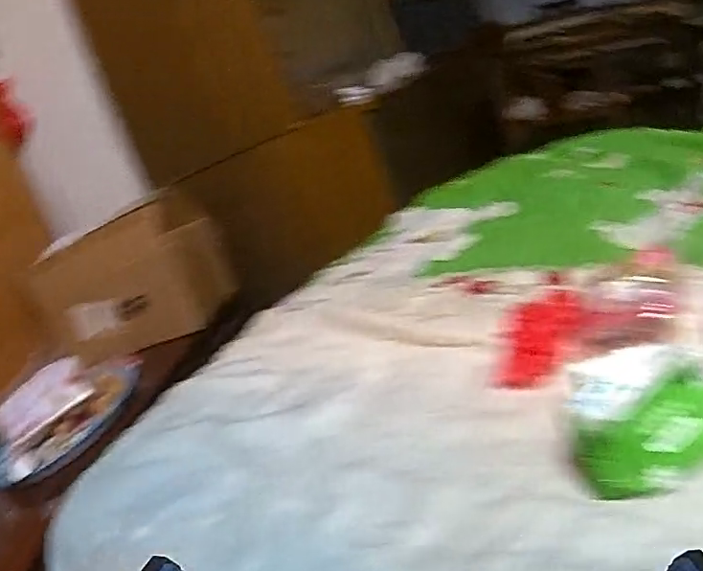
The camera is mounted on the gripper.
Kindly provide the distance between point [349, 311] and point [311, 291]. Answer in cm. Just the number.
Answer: 13.0
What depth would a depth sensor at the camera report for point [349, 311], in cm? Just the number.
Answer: 53.8
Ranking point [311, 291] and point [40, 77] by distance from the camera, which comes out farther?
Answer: point [40, 77]
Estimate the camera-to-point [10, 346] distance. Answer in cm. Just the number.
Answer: 115.2
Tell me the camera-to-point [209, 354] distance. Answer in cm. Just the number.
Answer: 112.4
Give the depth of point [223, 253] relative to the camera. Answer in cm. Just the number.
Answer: 129.1
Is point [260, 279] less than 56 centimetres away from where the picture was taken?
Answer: No.
